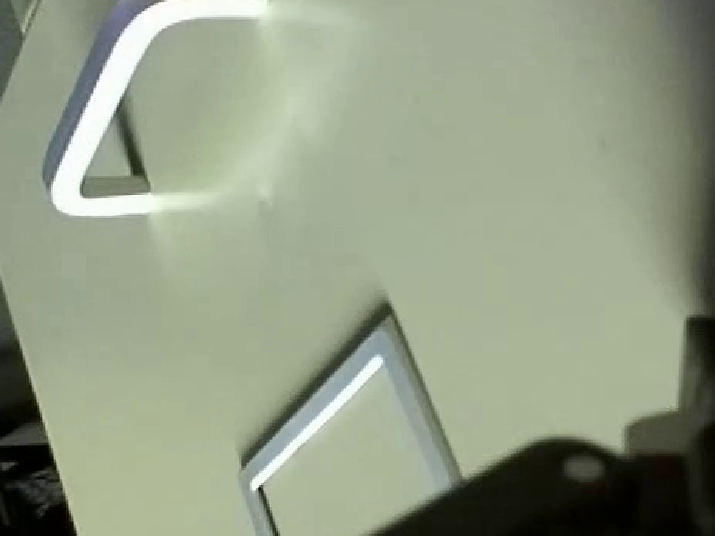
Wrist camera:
In camera coordinates, the spot at (x=603, y=78) has a depth of twenty centimetres.
The estimated depth of the spot at (x=630, y=479) from the camera is twelve centimetres.
The distance between the camera and the spot at (x=85, y=184) comes out to thirty-six centimetres.
The z-distance from the camera to the spot at (x=453, y=221) is twenty-four centimetres.
In camera coordinates, the spot at (x=59, y=252) has a depth of forty-five centimetres.
